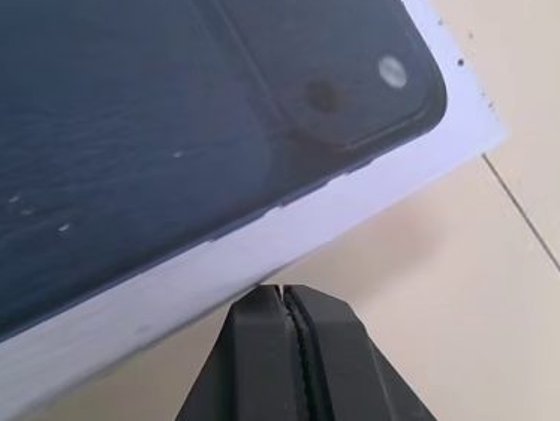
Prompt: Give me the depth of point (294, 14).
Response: 12.5 cm.

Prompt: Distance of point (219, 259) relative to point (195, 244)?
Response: 0.4 cm.

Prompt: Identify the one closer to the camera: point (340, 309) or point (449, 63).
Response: Point (340, 309).

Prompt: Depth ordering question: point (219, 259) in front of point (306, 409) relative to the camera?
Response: No.

